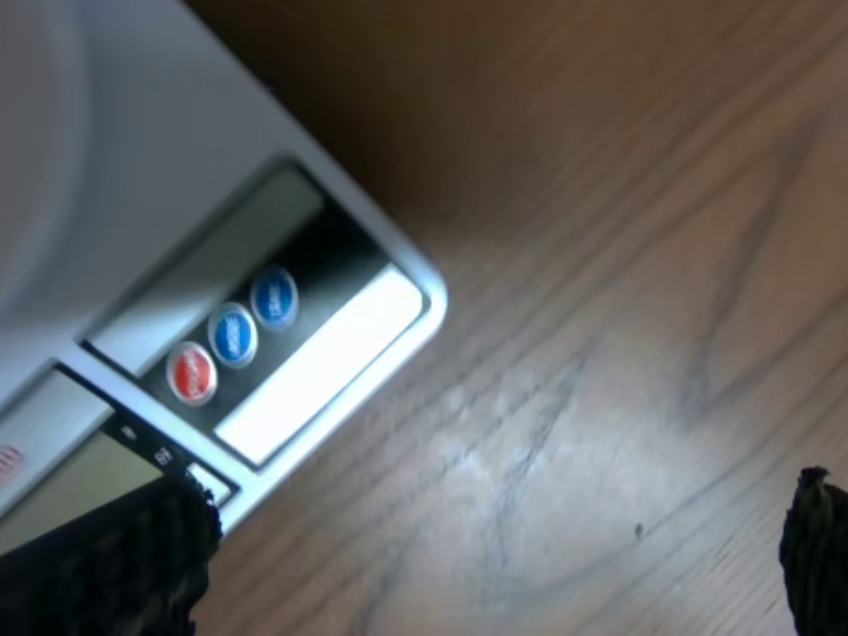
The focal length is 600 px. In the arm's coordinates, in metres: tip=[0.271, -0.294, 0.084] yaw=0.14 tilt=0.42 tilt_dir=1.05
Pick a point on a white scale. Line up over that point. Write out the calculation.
White scale: at (78, 192)
Where the gripper would land: (423, 374)
Offset right in the picture ≈ -0.081 m
Offset up in the picture ≈ 0.053 m
Picture right, in the arm's axes = (cos(yaw), sin(yaw)) = (cos(0.14), sin(0.14)) = (0.990, 0.140)
Picture up, in the arm's axes = (-sin(yaw), cos(yaw)) = (-0.140, 0.990)
Move = offset right * picture right + offset up * picture up = -0.081 * (0.990, 0.140) + 0.053 * (-0.140, 0.990) = (-0.088, 0.041) m
New position = tip + move = (0.271, -0.294) + (-0.088, 0.041) = (0.183, -0.253) m
Length of the move = sqrt((-0.088)^2 + 0.041^2) = 0.097 m
Lined up to begin with (within 0.02 m)? 0.097 >= 0.02, so no
